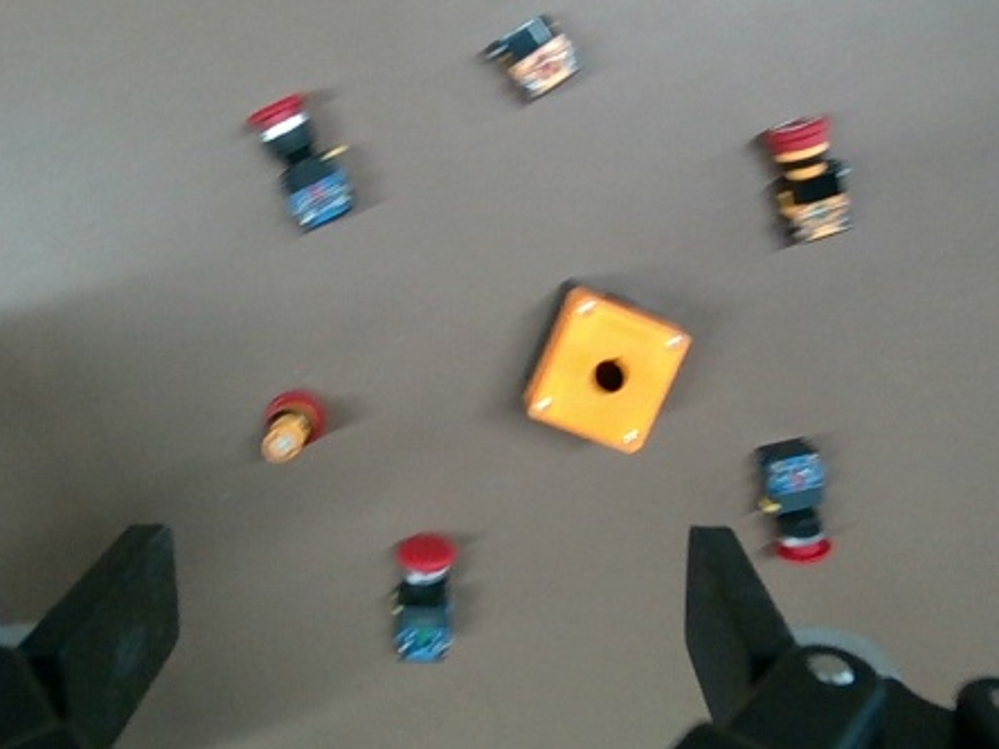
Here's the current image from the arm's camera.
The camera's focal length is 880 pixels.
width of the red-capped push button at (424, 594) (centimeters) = 3.8
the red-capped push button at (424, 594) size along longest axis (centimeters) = 8.4
